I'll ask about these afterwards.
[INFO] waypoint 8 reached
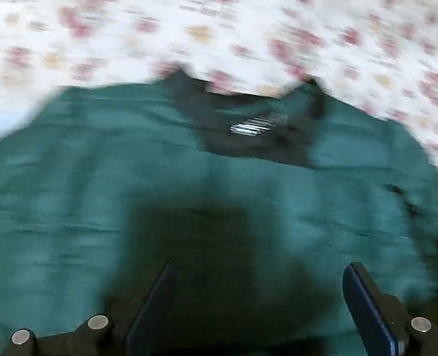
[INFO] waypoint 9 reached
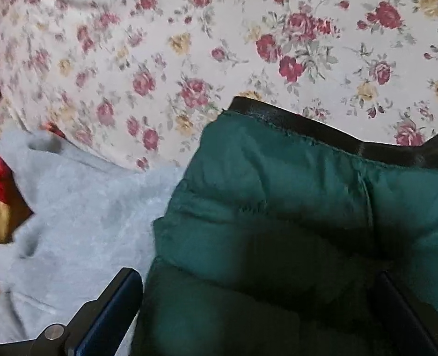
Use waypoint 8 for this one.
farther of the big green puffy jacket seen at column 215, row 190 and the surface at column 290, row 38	The surface at column 290, row 38
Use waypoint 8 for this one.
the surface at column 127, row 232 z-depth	19.9 cm
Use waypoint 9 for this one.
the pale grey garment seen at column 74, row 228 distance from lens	23.4 cm
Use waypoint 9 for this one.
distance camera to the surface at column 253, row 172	12.7 cm
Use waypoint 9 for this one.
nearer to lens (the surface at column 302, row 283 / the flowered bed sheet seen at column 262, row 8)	The surface at column 302, row 283
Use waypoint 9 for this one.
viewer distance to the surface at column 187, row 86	26.2 cm
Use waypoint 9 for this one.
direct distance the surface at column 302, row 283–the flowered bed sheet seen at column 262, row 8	23.3 cm
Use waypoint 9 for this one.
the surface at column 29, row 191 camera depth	26.0 cm
